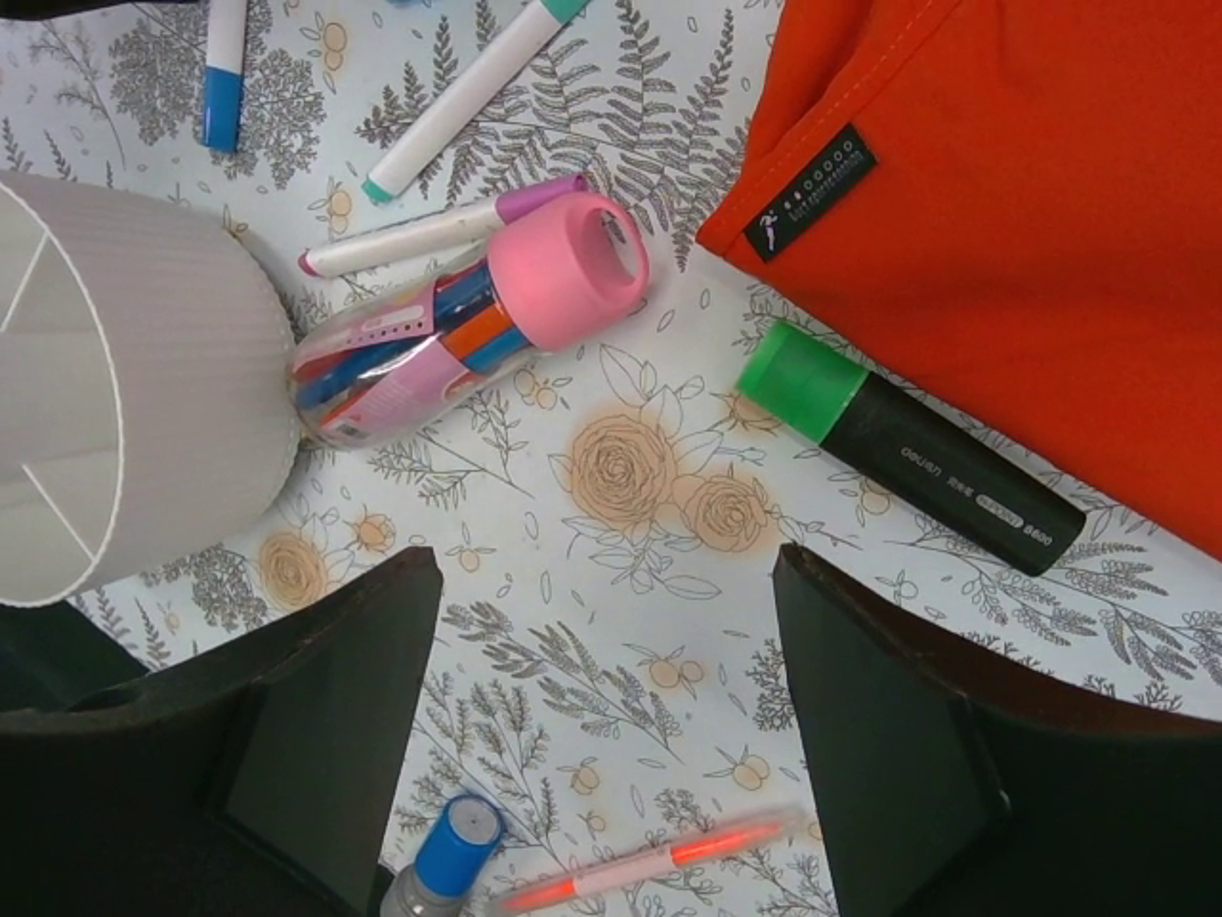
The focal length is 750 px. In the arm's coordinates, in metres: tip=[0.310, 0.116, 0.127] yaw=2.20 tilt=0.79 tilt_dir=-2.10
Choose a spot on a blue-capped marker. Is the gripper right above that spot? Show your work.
Blue-capped marker: at (434, 887)
Where the gripper would land: (735, 471)
Gap right in the image ≈ -0.116 m
Gap up in the image ≈ -0.178 m
Image right, in the arm's axes = (cos(yaw), sin(yaw)) = (cos(2.20), sin(2.20)) = (-0.589, 0.808)
Image up, in the arm's axes = (-sin(yaw), cos(yaw)) = (-0.808, -0.589)
Move = gap right × image right + gap up × image up = -0.116 × (-0.589, 0.808) + (-0.178) × (-0.808, -0.589) = (0.212, 0.011) m
New position = tip + move = (0.310, 0.116) + (0.212, 0.011) = (0.522, 0.127) m
Distance to move = √(0.212² + 0.011²) = 0.212 m
Lined up (within 0.02 m)? 0.212 ≥ 0.02, so no
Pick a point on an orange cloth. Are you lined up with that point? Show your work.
Orange cloth: at (1020, 258)
Where the gripper would land: (735, 471)
Gap right in the image ≈ 0.077 m
Gap up in the image ≈ 0.064 m
Image right, in the arm's axes = (cos(yaw), sin(yaw)) = (cos(2.20), sin(2.20)) = (-0.589, 0.808)
Image up, in the arm's axes = (-sin(yaw), cos(yaw)) = (-0.808, -0.589)
Move = gap right × image right + gap up × image up = 0.077 × (-0.589, 0.808) + 0.064 × (-0.808, -0.589) = (-0.097, 0.025) m
New position = tip + move = (0.310, 0.116) + (-0.097, 0.025) = (0.213, 0.141) m
Distance to move = √((-0.097)² + 0.025²) = 0.100 m
Lined up (within 0.02 m)? 0.100 ≥ 0.02, so no
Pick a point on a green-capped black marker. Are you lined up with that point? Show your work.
Green-capped black marker: at (881, 430)
Where the gripper would land: (735, 471)
Gap right in the image ≈ 0.046 m
Gap up in the image ≈ 0.017 m
Image right, in the arm's axes = (cos(yaw), sin(yaw)) = (cos(2.20), sin(2.20)) = (-0.589, 0.808)
Image up, in the arm's axes = (-sin(yaw), cos(yaw)) = (-0.808, -0.589)
Move = gap right × image right + gap up × image up = 0.046 × (-0.589, 0.808) + 0.017 × (-0.808, -0.589) = (-0.041, 0.027) m
New position = tip + move = (0.310, 0.116) + (-0.041, 0.027) = (0.269, 0.143) m
Distance to move = √((-0.041)² + 0.027²) = 0.049 m
Lined up (within 0.02 m)? 0.049 ≥ 0.02, so no
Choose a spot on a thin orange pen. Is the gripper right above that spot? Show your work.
Thin orange pen: at (732, 839)
Where the gripper would land: (735, 471)
Gap right in the image ≈ 0.002 m
Gap up in the image ≈ -0.136 m
Image right, in the arm's axes = (cos(yaw), sin(yaw)) = (cos(2.20), sin(2.20)) = (-0.589, 0.808)
Image up, in the arm's axes = (-sin(yaw), cos(yaw)) = (-0.808, -0.589)
Move = gap right × image right + gap up × image up = 0.002 × (-0.589, 0.808) + (-0.136) × (-0.808, -0.589) = (0.109, 0.082) m
New position = tip + move = (0.310, 0.116) + (0.109, 0.082) = (0.419, 0.198) m
Distance to move = √(0.109² + 0.082²) = 0.136 m
Lined up (within 0.02 m)? 0.136 ≥ 0.02, so no
